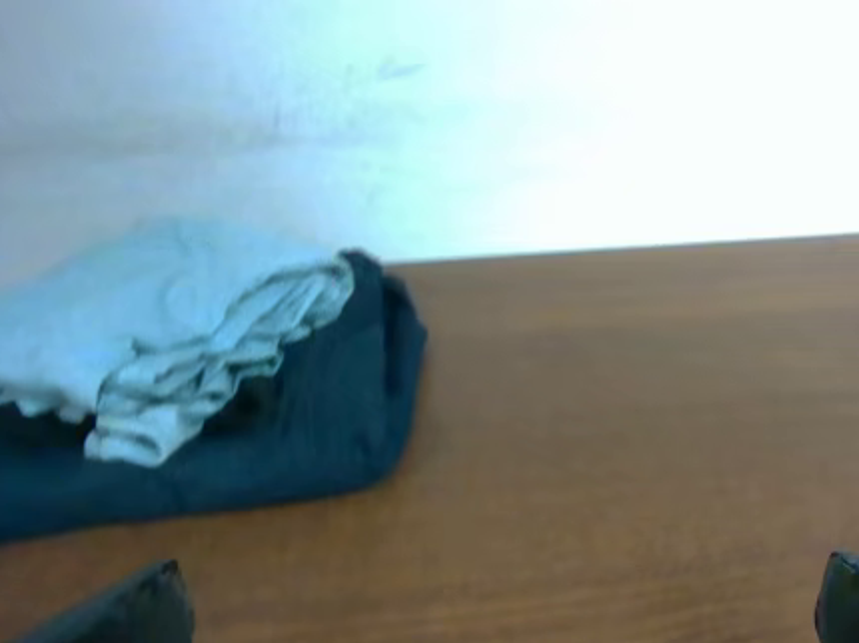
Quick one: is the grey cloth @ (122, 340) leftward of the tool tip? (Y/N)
Y.
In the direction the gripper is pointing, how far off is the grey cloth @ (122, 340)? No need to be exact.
Still 22 centimetres.
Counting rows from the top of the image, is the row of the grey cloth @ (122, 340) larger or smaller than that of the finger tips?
The row number is smaller for the grey cloth @ (122, 340).
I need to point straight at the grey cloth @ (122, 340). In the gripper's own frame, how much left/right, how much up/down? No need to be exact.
Move the gripper 19 centimetres left and 6 centimetres down.
